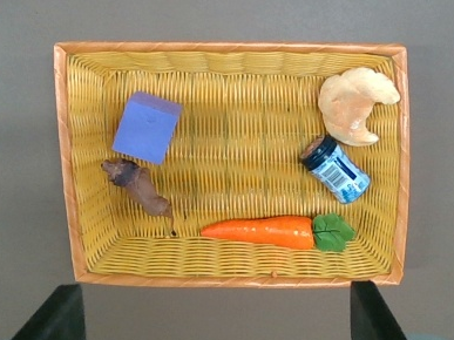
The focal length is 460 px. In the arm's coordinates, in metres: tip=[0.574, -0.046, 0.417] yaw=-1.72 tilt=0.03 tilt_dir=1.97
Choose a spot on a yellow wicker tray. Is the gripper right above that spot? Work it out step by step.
Yellow wicker tray: at (248, 95)
Spot straight below the gripper: (245, 128)
Gap right in the image ≈ 0.004 m
Gap up in the image ≈ 0.041 m
Image right, in the arm's axes = (cos(yaw), sin(yaw)) = (cos(-1.72), sin(-1.72)) = (-0.149, -0.989)
Image up, in the arm's axes = (-sin(yaw), cos(yaw)) = (0.989, -0.149)
Move = gap right * image right + gap up * image up = 0.004 * (-0.149, -0.989) + 0.041 * (0.989, -0.149) = (0.040, -0.010) m
New position = tip + move = (0.574, -0.046) + (0.040, -0.010) = (0.614, -0.056) m
Distance to move = sqrt(0.040^2 + (-0.010)^2) = 0.041 m
Lined up (within 0.02 m)? 0.041 >= 0.02, so no
